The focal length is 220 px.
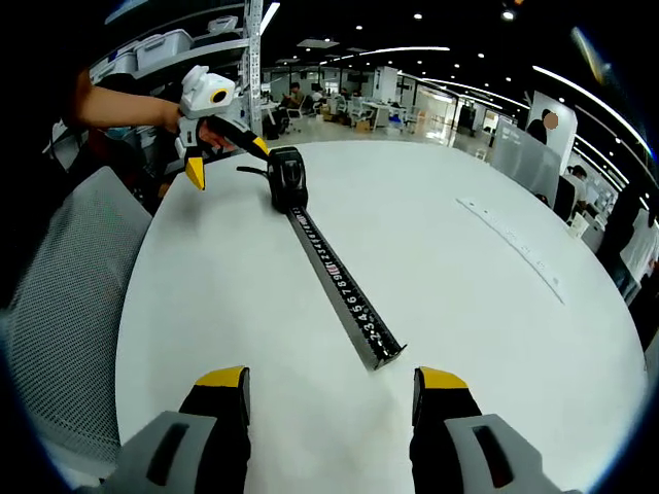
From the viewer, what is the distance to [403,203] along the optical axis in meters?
0.342

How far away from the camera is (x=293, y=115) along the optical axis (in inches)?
159.03

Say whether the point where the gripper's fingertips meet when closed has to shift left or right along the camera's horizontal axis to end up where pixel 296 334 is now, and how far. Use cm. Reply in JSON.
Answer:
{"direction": "left", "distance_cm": 3.4}

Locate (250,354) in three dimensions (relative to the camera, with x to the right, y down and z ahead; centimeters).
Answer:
(-6.6, 7.5, 15.8)

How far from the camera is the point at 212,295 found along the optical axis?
7.73 inches

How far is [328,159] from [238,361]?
19.02 inches

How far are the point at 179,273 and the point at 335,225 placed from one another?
208mm

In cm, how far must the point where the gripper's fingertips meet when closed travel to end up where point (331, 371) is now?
3.6

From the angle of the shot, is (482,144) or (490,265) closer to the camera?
(490,265)

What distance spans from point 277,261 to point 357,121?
4.824 meters

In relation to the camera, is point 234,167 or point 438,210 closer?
point 438,210

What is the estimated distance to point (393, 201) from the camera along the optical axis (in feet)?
1.131

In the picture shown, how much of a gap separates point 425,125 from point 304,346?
591.4 cm

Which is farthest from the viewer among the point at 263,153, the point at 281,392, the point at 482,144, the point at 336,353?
the point at 482,144

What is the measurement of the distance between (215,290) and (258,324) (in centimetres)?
6.6

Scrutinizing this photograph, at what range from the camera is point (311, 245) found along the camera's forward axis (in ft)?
0.779

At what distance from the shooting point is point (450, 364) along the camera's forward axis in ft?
0.507

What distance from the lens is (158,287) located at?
197 mm

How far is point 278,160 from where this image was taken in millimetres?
268

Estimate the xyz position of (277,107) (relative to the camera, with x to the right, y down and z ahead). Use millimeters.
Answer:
(-1181, -3346, 3720)

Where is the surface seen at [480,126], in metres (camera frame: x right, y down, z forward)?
(3.968, -3.669, 3.966)

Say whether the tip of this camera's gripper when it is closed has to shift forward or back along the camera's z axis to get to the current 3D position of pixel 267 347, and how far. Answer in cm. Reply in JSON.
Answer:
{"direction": "forward", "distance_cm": 3.9}

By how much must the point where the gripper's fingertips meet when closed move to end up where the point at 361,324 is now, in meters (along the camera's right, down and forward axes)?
(0.020, -0.011, 0.046)

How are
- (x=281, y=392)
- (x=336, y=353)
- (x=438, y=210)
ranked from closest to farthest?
(x=281, y=392)
(x=336, y=353)
(x=438, y=210)

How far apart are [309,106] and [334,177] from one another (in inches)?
218.93

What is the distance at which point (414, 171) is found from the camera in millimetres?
466

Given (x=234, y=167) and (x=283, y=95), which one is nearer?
(x=234, y=167)
